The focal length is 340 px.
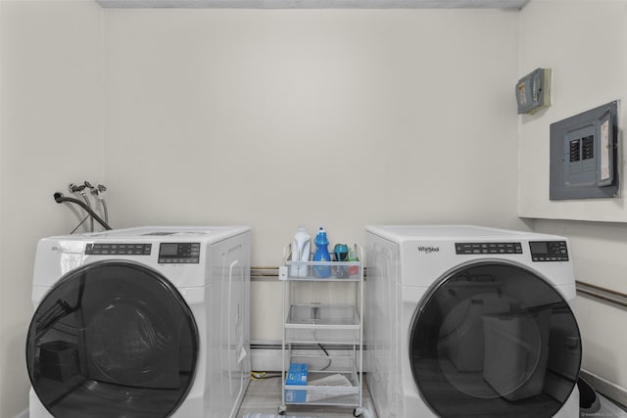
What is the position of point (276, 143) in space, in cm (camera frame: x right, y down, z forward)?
(-23, -41, 207)

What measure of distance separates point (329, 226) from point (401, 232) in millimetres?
651

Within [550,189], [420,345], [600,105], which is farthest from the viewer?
[550,189]

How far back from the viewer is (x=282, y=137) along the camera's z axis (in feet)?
6.79

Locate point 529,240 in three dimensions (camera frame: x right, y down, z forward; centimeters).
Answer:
(79, 11, 123)

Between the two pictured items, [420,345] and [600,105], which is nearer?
[420,345]

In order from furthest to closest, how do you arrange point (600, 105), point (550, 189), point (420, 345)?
1. point (550, 189)
2. point (600, 105)
3. point (420, 345)

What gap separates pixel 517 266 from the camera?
1198 millimetres

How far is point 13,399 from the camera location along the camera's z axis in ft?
4.91

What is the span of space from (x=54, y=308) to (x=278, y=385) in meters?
1.21

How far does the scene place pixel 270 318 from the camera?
2.07 metres

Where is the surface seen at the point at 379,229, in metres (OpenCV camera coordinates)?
(0.32, 0.10, 1.63)

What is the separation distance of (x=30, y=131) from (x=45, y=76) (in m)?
0.30

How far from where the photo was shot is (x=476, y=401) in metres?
1.20

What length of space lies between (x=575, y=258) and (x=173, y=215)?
2235mm

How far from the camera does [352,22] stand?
6.73 ft

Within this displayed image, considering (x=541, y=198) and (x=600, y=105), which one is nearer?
(x=600, y=105)

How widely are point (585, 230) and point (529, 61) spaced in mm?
1035

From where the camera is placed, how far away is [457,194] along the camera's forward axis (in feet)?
6.75

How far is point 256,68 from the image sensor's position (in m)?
2.07

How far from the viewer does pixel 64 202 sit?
1.77m

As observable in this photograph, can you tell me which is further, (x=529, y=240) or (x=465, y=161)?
(x=465, y=161)

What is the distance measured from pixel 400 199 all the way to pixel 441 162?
337 millimetres
